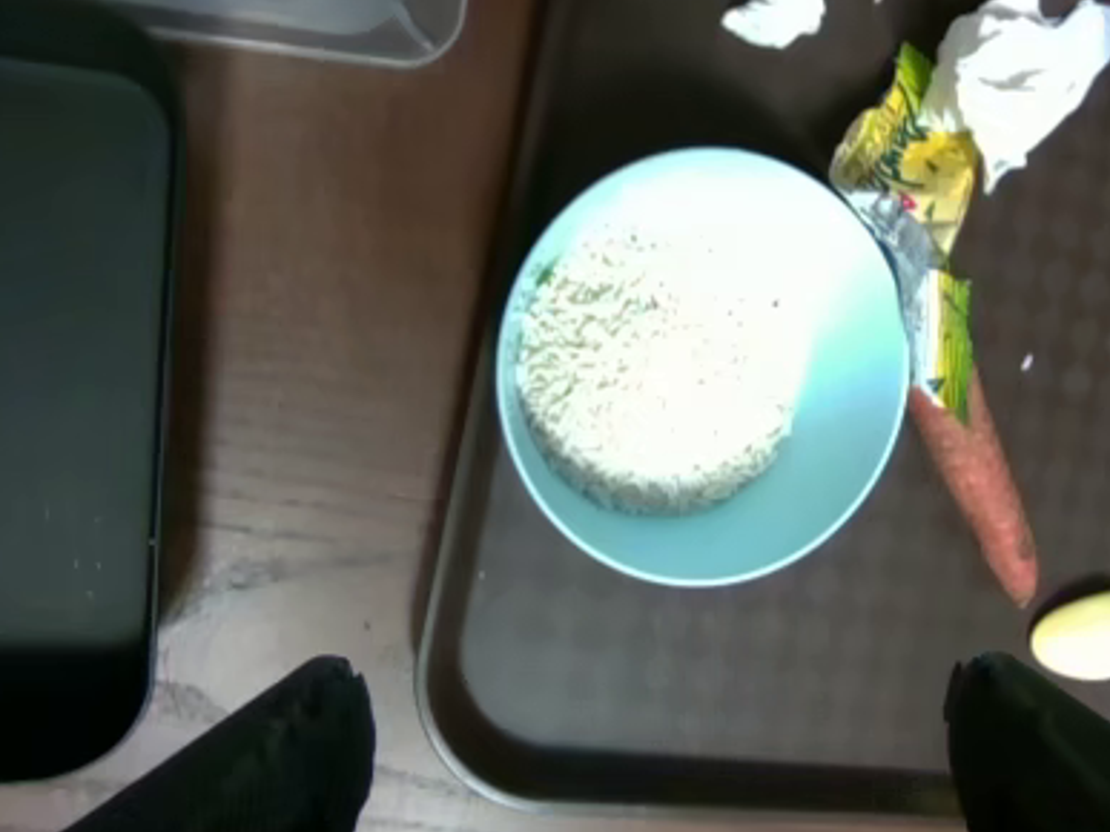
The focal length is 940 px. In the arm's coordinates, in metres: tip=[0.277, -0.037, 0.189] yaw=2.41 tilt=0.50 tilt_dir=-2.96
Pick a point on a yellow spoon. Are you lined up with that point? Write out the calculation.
Yellow spoon: at (1088, 641)
Where the gripper would land: (442, 445)
Error right in the image ≈ 0.236 m
Error up in the image ≈ -0.081 m
Image right, in the arm's axes = (cos(yaw), sin(yaw)) = (cos(2.41), sin(2.41)) = (-0.744, 0.668)
Image up, in the arm's axes = (-sin(yaw), cos(yaw)) = (-0.668, -0.744)
Move = error right × image right + error up × image up = 0.236 × (-0.744, 0.668) + (-0.081) × (-0.668, -0.744) = (-0.121, 0.218) m
Goal = tip + move = (0.277, -0.037) + (-0.121, 0.218) = (0.156, 0.181) m
Length of the move = √((-0.121)² + 0.218²) = 0.249 m
Lined up (within 0.02 m)? 0.249 ≥ 0.02, so no
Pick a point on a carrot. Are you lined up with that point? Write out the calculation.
Carrot: at (968, 446)
Where the gripper would land: (442, 445)
Error right in the image ≈ 0.168 m
Error up in the image ≈ -0.002 m
Image right, in the arm's axes = (cos(yaw), sin(yaw)) = (cos(2.41), sin(2.41)) = (-0.744, 0.668)
Image up, in the arm's axes = (-sin(yaw), cos(yaw)) = (-0.668, -0.744)
Move = error right × image right + error up × image up = 0.168 × (-0.744, 0.668) + (-0.002) × (-0.668, -0.744) = (-0.124, 0.114) m
Goal = tip + move = (0.277, -0.037) + (-0.124, 0.114) = (0.153, 0.077) m
Length of the move = √((-0.124)² + 0.114²) = 0.168 m
Lined up (within 0.02 m)? 0.168 ≥ 0.02, so no
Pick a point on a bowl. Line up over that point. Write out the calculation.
Bowl: at (712, 546)
Where the gripper would land: (442, 445)
Error right in the image ≈ 0.074 m
Error up in the image ≈ -0.027 m
Image right, in the arm's axes = (cos(yaw), sin(yaw)) = (cos(2.41), sin(2.41)) = (-0.744, 0.668)
Image up, in the arm's axes = (-sin(yaw), cos(yaw)) = (-0.668, -0.744)
Move = error right × image right + error up × image up = 0.074 × (-0.744, 0.668) + (-0.027) × (-0.668, -0.744) = (-0.037, 0.070) m
Goal = tip + move = (0.277, -0.037) + (-0.037, 0.070) = (0.240, 0.033) m
Length of the move = √((-0.037)² + 0.070²) = 0.079 m
Lined up before the move (within 0.02 m)? 0.079 ≥ 0.02, so no
